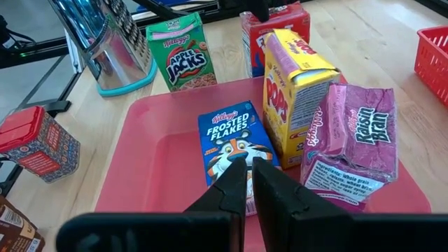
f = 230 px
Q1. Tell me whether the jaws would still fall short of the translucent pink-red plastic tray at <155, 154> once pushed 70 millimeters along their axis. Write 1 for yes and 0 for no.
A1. 1

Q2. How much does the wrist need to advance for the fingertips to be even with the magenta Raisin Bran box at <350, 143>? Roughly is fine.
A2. 2 centimeters

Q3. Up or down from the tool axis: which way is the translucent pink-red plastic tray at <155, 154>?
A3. Down

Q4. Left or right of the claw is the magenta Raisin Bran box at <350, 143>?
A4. Right

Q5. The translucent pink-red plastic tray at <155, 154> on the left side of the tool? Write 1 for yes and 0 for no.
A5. 1

